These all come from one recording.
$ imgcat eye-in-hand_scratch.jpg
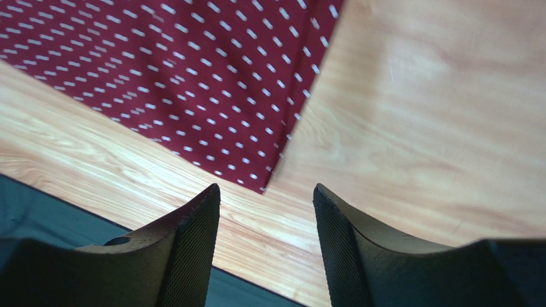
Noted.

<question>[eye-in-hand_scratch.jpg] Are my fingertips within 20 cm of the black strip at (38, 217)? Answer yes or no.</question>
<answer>no</answer>
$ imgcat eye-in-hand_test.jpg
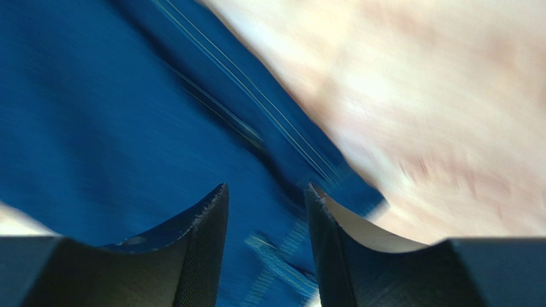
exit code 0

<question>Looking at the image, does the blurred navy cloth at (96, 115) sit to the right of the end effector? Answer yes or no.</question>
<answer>no</answer>
